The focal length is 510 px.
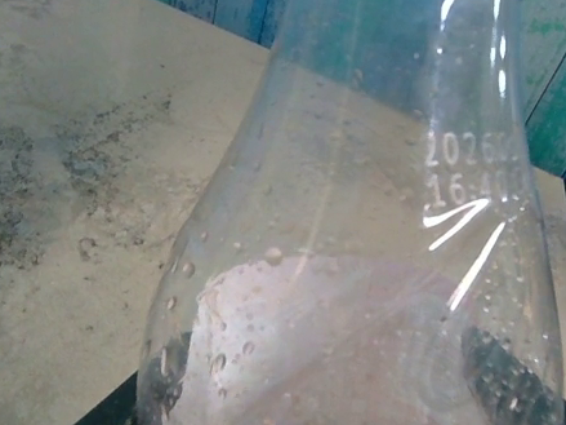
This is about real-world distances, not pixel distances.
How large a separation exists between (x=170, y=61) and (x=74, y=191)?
0.26 m

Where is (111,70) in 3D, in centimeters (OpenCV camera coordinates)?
(-17.6, -14.7, 52.7)

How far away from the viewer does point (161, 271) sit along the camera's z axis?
33.5 centimetres

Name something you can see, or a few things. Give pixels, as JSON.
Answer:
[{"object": "red-label bottle", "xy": [352, 208]}]

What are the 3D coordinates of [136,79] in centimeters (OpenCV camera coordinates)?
(-15.1, -13.7, 52.6)

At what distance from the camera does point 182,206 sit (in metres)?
0.39

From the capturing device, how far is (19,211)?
1.134 feet

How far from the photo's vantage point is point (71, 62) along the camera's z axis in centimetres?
51.7

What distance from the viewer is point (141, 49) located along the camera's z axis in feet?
1.90

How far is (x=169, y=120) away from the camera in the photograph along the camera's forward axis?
479 mm

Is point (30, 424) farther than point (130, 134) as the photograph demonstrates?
No

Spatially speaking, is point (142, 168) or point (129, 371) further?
point (142, 168)

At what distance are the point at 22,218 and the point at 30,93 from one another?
16.6 centimetres

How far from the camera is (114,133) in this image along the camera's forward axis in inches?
17.33

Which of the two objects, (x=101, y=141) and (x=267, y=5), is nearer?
(x=101, y=141)

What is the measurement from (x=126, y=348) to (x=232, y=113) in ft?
0.97

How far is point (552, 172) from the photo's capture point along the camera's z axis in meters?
0.67

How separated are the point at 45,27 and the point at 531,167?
23.53 inches
